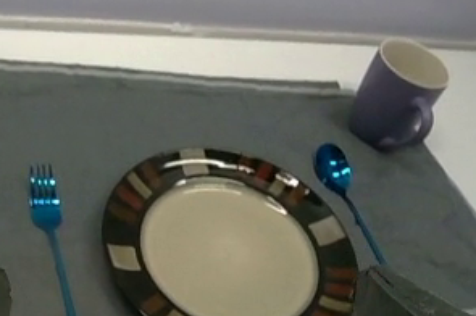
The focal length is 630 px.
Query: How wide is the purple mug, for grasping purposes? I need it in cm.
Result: around 7.6 cm
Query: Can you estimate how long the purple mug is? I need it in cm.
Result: around 11.9 cm
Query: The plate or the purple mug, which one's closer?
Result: the plate
